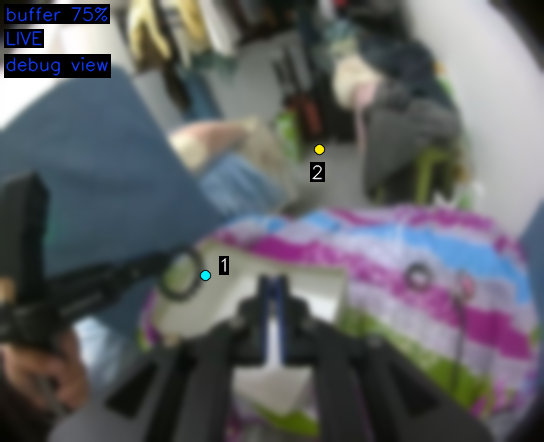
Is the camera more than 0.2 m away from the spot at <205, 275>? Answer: Yes
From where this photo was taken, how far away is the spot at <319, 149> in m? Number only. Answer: 1.511
